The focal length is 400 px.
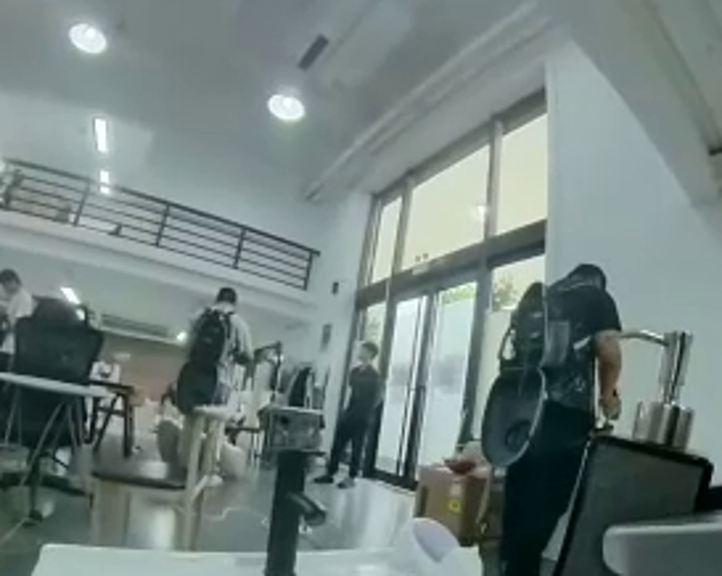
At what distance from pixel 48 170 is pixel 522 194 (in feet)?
21.06

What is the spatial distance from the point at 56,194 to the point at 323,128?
409.0 centimetres

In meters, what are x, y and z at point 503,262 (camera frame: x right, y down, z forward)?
(1.412, -0.287, 3.940)

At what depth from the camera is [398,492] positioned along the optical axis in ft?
12.26

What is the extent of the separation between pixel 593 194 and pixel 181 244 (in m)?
5.50

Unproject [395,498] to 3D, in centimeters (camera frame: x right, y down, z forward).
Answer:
(32.6, 199.9, 345.2)

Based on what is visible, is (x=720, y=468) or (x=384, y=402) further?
(x=384, y=402)

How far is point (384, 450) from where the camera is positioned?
4513 millimetres

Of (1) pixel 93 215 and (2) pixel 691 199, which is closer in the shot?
(2) pixel 691 199

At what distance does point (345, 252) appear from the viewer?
6450mm

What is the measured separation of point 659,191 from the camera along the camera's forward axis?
242.3 centimetres

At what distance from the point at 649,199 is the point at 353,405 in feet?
10.62

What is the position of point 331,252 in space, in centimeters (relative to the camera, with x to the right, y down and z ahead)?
(-46.9, -58.6, 663.6)

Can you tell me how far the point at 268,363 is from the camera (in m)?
6.19

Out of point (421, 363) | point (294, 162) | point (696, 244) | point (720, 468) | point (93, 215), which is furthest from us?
point (294, 162)

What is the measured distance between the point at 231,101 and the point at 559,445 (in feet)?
21.01

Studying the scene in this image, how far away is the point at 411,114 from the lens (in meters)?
5.22

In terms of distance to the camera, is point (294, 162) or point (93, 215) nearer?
point (93, 215)

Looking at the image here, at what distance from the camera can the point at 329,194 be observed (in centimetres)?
714.6

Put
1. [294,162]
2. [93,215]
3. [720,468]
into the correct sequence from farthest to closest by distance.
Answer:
[294,162]
[93,215]
[720,468]

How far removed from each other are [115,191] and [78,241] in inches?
41.61

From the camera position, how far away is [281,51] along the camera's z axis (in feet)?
16.96

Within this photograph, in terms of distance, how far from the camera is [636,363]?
219.5 centimetres
